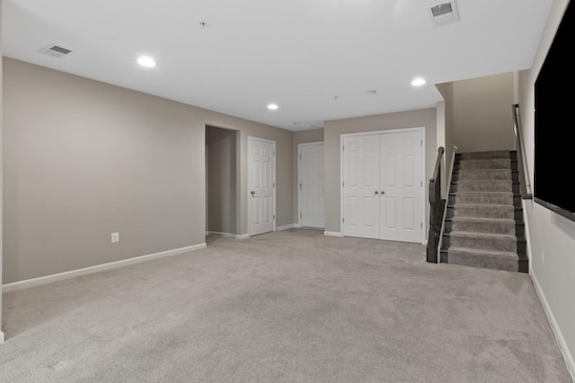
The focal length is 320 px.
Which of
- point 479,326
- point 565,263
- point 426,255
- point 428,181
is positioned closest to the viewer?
point 565,263

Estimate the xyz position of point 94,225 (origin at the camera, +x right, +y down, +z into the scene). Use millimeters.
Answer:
(-2360, 406, 3996)

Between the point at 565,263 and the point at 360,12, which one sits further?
the point at 360,12

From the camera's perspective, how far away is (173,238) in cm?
498

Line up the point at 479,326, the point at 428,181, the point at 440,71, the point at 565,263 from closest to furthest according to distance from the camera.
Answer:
1. the point at 565,263
2. the point at 479,326
3. the point at 440,71
4. the point at 428,181

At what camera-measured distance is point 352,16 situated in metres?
2.42

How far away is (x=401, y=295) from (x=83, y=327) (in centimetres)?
269

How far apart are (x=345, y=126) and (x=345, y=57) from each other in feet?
10.3

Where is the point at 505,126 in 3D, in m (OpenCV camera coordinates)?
(4.66, -1.40, 6.49)

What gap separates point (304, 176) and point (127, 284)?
4.79 meters

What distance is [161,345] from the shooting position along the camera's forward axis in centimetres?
218

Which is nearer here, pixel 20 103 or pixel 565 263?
pixel 565 263

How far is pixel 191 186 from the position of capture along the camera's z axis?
5.25 meters

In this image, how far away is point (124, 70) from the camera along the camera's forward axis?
367cm

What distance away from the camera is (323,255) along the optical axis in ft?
15.5

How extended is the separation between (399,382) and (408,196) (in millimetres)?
4268

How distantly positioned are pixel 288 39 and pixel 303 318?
2.42 meters

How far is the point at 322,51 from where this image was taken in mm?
3087

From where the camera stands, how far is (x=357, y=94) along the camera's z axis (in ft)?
15.1

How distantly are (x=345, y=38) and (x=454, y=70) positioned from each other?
64.0 inches

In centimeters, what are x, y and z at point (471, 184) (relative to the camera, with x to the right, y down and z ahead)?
(302, -13, 503)

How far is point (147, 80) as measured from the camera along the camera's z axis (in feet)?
13.1

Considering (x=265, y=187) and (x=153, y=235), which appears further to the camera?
(x=265, y=187)
